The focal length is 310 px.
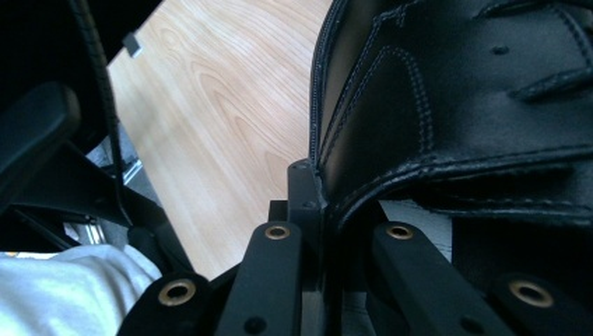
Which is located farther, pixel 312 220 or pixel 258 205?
pixel 258 205

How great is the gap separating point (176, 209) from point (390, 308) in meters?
0.298

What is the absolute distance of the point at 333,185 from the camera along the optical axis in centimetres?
8.8

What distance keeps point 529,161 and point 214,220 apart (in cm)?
27.2

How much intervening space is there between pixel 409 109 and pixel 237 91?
278mm

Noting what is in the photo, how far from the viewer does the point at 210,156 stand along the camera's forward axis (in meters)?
0.324

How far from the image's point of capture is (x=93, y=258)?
34.7cm

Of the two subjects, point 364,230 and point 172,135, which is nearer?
point 364,230

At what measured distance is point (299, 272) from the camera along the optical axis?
0.202 feet

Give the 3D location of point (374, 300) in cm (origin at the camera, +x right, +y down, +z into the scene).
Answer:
(1.8, 3.1, 7.0)

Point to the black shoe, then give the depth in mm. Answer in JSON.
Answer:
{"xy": [453, 90], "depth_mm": 79}

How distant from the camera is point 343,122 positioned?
0.100 metres

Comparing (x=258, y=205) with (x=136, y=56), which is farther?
(x=136, y=56)

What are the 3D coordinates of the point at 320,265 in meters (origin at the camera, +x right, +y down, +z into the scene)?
(0.007, 0.027, 0.083)

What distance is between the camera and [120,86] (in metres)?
0.432

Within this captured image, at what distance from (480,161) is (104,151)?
154.9cm

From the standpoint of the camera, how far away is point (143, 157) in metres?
0.368

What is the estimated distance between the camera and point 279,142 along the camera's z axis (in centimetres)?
29.1
